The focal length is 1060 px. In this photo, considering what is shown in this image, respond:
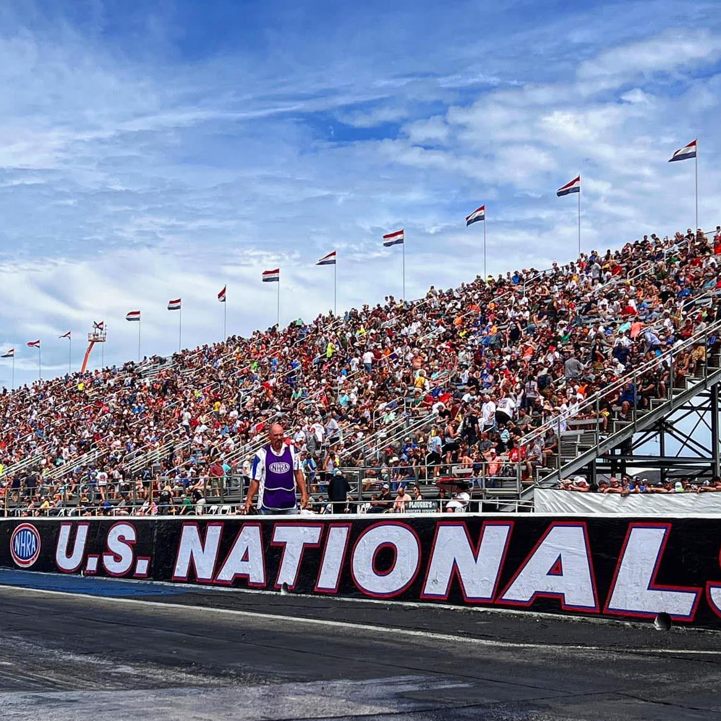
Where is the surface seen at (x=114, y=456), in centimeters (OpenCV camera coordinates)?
(-874, 340, 3751)

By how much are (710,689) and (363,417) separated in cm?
2173

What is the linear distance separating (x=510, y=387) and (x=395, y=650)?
16.3 meters

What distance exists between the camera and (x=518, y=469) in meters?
19.5

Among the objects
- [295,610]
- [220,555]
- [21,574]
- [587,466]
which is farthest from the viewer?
[587,466]

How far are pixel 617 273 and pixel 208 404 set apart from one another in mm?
15710

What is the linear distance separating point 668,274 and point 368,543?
59.8ft

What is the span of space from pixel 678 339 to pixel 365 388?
10328mm

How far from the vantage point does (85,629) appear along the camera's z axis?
34.2 ft

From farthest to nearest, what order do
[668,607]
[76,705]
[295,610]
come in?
1. [295,610]
2. [668,607]
3. [76,705]

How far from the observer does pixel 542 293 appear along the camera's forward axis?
32063mm

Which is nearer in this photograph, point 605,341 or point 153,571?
point 153,571

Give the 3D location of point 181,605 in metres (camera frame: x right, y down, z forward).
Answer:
(-2.27, 3.11, 13.29)

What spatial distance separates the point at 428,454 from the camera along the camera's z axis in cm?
2313

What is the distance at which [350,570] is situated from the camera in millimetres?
13710

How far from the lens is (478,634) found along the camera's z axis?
394 inches

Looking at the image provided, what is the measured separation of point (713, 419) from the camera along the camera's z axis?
83.5 ft

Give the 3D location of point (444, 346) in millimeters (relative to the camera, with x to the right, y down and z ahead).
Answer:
(2525, -412, 31573)

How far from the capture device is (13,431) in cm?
5106

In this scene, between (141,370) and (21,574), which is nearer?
(21,574)

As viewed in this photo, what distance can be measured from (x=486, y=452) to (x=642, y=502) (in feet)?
19.4

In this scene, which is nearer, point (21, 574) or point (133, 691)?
point (133, 691)

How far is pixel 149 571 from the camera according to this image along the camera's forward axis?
680 inches
